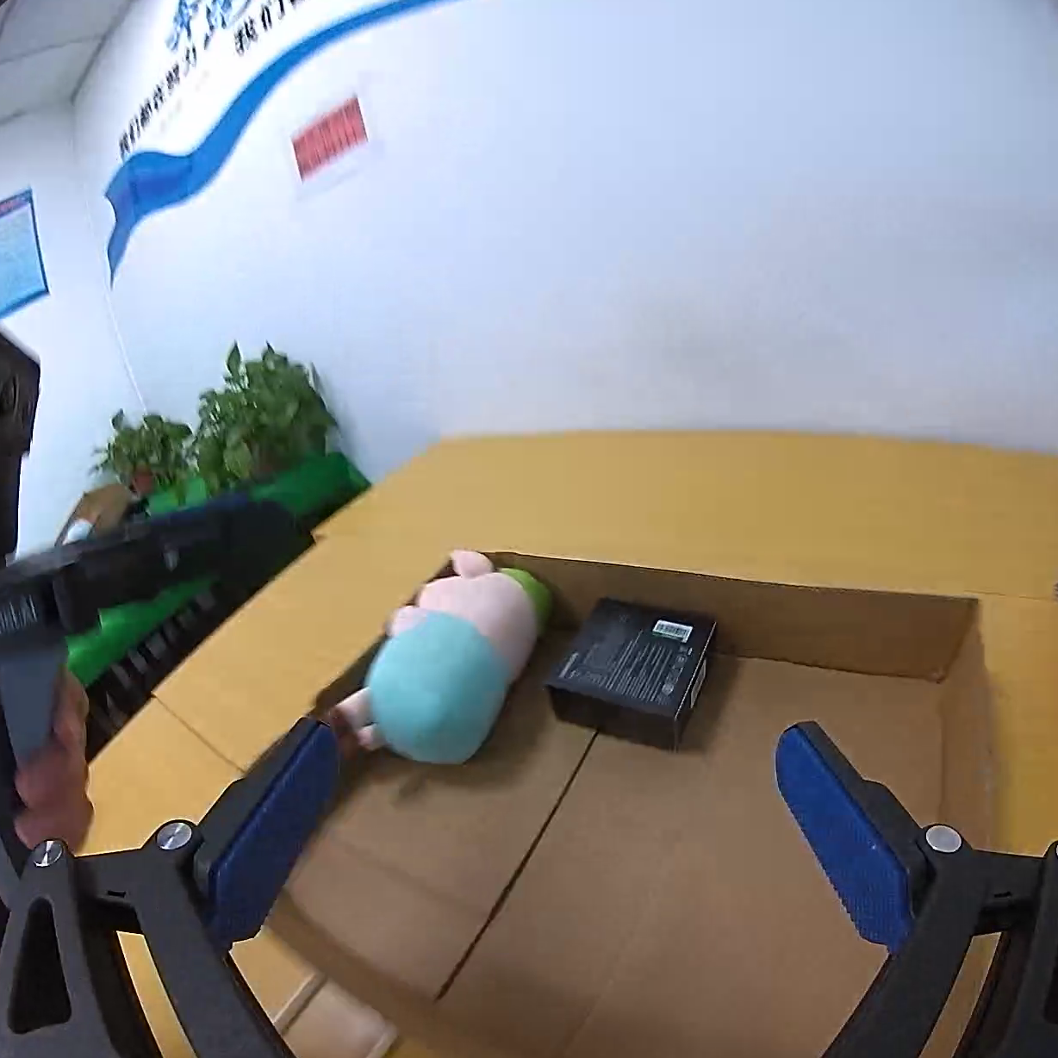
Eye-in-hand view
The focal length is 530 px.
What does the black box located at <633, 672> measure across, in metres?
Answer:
0.101 m wide.
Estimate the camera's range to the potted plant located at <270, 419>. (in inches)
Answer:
Roughly 44.4 in.
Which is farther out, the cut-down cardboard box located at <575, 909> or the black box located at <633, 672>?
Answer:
I'd go with the black box.
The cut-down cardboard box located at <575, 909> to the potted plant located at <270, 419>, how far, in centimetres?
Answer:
roughly 125.7 cm
